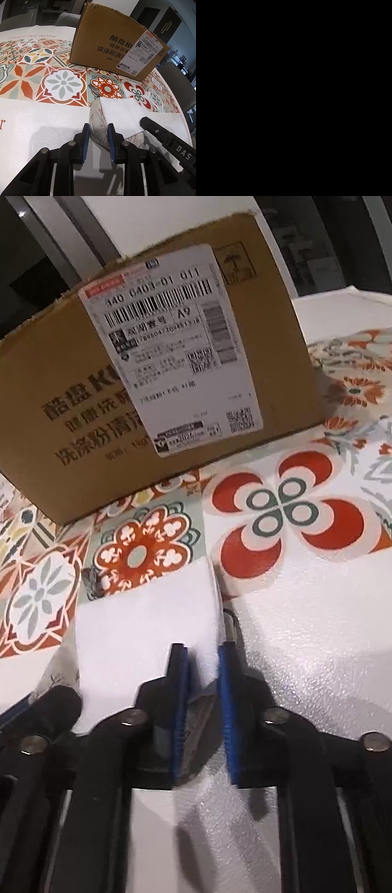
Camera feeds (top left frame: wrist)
| farther one between the white folded towel at (122, 113) and the small dark scrap at (94, 89) | small dark scrap |
| distance camera to the open brown cardboard box at (111, 45) (millimeters) | 174 |
| point (103, 134) camera depth (millimeters) | 110 |
| distance camera to point (165, 60) (millimeters) | 2096 |
| point (76, 152) compared to point (62, 54), nearer | point (76, 152) |
| distance camera to point (144, 125) (millimeters) | 130 |
| camera range to point (66, 34) (millimeters) | 348 |
